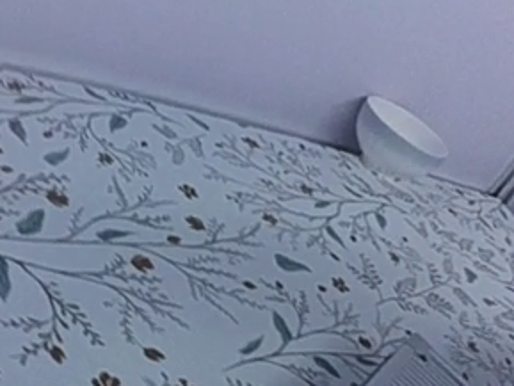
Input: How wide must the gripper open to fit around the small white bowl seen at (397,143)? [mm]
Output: 109 mm
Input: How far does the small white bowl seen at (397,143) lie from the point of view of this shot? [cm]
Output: 65.6 cm
